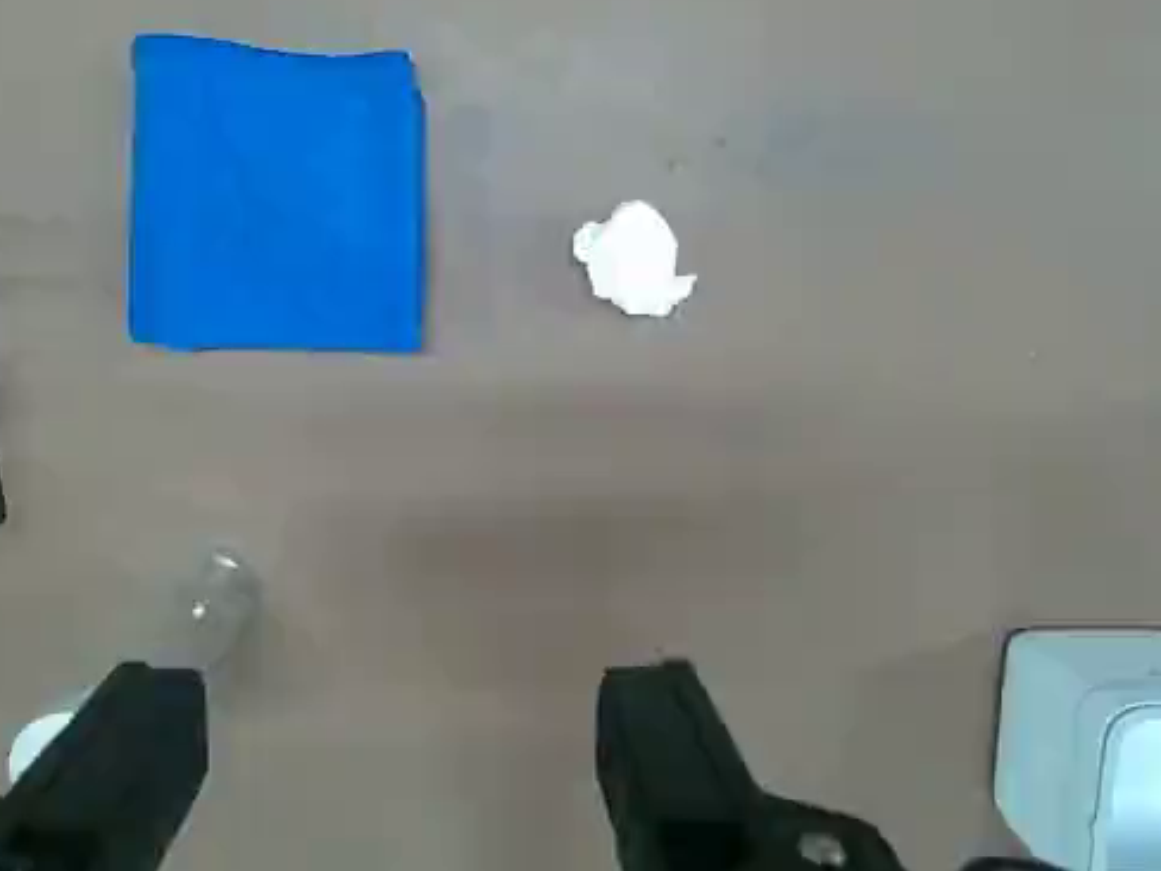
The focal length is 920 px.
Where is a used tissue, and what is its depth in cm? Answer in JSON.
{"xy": [634, 260], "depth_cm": 58.5}
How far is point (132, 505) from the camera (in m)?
0.632
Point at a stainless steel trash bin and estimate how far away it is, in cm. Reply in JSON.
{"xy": [1114, 750], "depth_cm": 51.6}
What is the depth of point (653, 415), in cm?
60.8
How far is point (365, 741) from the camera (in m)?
0.657
